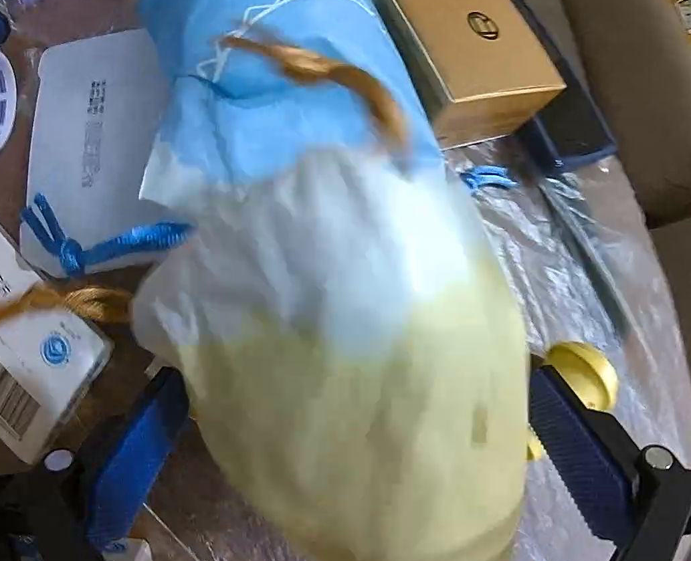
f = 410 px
depth at the point at (311, 235): 2.9 inches
camera range to the point at (665, 412): 7.3 inches
camera-to-point at (578, 540) distance: 5.9 inches
the point at (118, 186)-the point at (223, 174) closer to camera: the point at (223, 174)
